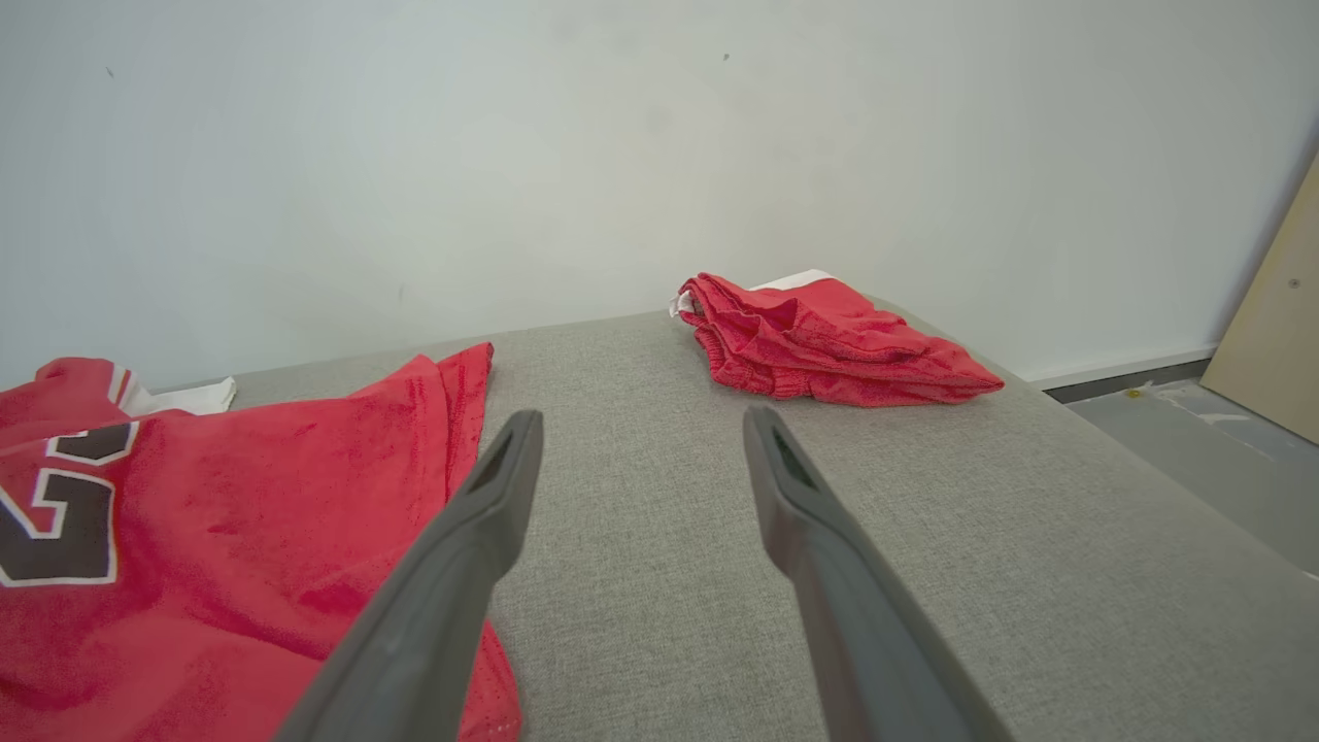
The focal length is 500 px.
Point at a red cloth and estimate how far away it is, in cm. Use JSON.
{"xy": [799, 341], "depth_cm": 27.2}
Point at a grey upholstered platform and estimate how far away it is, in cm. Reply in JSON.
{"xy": [1124, 616], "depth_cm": 18.2}
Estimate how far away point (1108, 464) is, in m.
0.257
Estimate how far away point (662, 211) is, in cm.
55.8
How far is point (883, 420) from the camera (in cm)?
28.4
